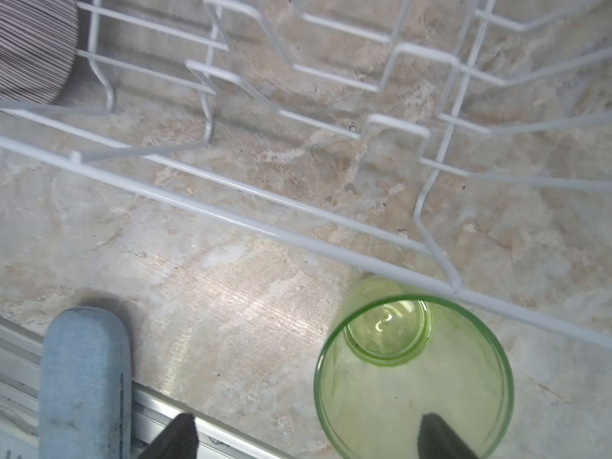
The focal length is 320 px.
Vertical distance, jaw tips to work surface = 13 cm
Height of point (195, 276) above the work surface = 0 cm
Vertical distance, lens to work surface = 22 cm
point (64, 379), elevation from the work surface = 3 cm
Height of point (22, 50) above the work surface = 5 cm
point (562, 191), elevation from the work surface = 0 cm
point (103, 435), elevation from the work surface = 3 cm
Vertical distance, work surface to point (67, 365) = 3 cm
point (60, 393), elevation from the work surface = 3 cm
